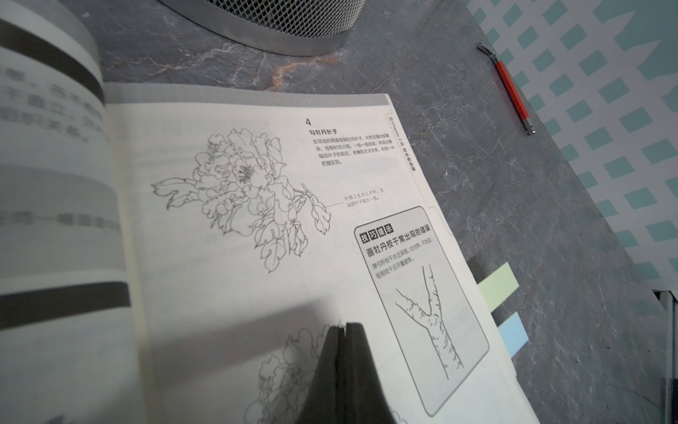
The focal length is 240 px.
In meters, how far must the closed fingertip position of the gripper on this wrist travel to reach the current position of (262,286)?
0.04

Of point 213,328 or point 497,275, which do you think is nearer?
point 213,328

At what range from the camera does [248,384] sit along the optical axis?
3.54 inches

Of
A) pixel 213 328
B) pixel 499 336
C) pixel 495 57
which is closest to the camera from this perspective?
pixel 213 328

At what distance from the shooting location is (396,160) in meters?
0.18

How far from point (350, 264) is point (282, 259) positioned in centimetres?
3.6

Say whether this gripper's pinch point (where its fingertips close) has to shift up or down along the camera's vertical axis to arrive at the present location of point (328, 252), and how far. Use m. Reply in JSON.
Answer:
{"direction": "up", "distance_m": 0.028}

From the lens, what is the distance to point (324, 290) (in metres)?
0.11

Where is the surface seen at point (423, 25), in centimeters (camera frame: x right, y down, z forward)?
(12.2, -25.1, 35.2)

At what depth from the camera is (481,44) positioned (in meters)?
0.44

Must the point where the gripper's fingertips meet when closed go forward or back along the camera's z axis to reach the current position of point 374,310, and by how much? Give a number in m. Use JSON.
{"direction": "forward", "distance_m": 0.026}

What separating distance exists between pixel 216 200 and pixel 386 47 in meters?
0.26

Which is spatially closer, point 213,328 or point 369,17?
point 213,328

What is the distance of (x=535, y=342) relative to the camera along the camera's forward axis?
0.19m

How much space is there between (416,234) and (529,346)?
0.454ft

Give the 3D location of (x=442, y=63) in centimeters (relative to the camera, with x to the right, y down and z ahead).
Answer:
(14.1, -18.6, 32.9)

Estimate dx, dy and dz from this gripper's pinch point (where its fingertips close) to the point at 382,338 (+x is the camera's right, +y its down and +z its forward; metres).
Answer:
(0.021, 0.011, 0.023)

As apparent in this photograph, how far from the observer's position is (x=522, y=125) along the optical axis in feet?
1.26

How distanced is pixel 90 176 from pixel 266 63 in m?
0.13

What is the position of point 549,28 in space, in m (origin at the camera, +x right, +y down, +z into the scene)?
(0.412, -0.329, 0.467)

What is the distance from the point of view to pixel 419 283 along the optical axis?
14.0cm

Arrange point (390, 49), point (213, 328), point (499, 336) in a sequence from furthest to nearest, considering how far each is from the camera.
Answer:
point (390, 49) > point (499, 336) > point (213, 328)

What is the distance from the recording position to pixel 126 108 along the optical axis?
0.346ft

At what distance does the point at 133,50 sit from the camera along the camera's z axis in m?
0.13

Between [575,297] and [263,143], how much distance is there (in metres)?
0.34

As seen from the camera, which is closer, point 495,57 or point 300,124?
point 300,124

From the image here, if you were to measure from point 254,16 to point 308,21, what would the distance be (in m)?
0.04
